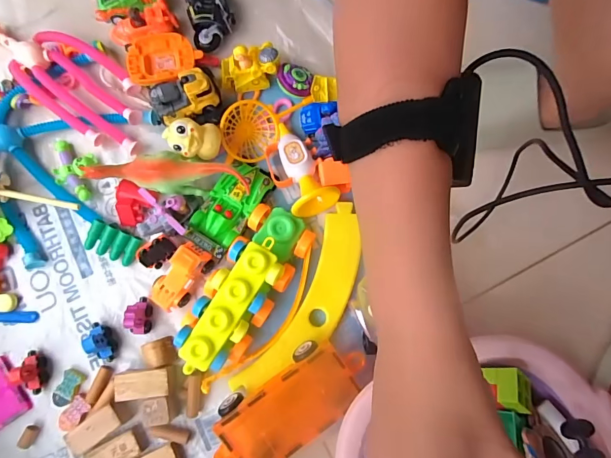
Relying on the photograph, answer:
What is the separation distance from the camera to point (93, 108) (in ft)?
1.79

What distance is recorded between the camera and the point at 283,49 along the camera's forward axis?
56.3cm

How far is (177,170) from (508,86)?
16.11 inches

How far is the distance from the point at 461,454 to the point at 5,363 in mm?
529

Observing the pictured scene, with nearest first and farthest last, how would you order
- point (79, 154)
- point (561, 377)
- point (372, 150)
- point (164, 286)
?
point (372, 150) → point (561, 377) → point (164, 286) → point (79, 154)

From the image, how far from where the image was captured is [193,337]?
17.15 inches

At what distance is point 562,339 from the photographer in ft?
1.59

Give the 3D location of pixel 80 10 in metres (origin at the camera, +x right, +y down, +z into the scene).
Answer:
(-0.324, -0.314, 0.576)

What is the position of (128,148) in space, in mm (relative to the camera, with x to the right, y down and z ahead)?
(-232, -105, 522)

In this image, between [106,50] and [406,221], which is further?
[106,50]

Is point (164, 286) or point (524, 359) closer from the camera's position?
point (524, 359)

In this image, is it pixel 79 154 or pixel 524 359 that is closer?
pixel 524 359

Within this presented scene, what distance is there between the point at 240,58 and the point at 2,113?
327 mm

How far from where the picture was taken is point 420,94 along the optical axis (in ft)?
0.64

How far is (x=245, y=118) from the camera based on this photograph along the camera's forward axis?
0.52m

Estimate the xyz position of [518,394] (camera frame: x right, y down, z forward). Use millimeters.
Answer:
(199, 154, 373)

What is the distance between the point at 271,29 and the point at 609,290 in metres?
0.56

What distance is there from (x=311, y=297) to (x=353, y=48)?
32.8 centimetres

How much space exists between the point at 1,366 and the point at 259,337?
1.035 ft

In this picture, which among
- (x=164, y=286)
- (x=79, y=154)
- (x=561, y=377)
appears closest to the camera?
(x=561, y=377)

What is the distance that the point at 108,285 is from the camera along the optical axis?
504 millimetres

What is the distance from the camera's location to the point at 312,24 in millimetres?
561

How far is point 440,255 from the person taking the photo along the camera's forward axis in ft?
0.68
